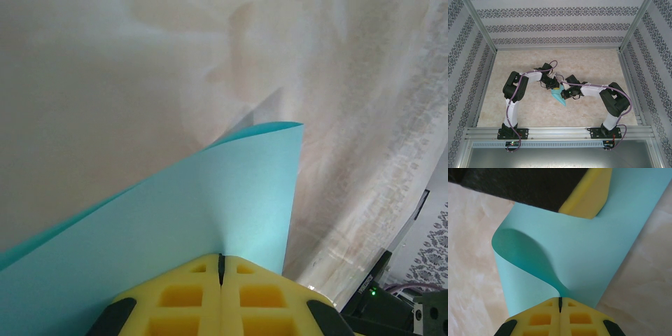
**Question:** The sheet near <161, 224> — depth in millimetres? A rough figure will do.
**Answer:** Close to 69 mm.

**Question:** lateral delta fingertips to the sheet near <161, 224>
Answer in millimetres. A rough figure will do.
**Answer:** 15 mm to the left.

**Question:** In the tool frame, what's the up-or-down component of the offset to the sheet near <161, 224> from the tool axis in millimetres? A rough figure will do.
**Answer:** Move 29 mm up.

